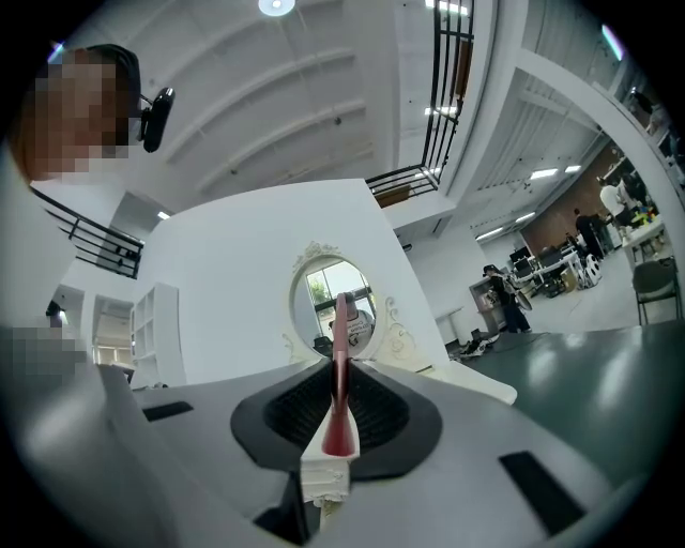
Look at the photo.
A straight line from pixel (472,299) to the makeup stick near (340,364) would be 13.9 feet long.
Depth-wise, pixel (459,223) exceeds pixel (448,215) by 2.4 feet.
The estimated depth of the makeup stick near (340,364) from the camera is 0.3 feet.
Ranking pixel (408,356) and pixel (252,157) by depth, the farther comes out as pixel (252,157).
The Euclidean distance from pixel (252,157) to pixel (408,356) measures 17.3 feet.
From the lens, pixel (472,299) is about 10.3 feet away.
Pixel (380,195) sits 9.9 feet from the camera.
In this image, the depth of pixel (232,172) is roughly 11.4 feet.
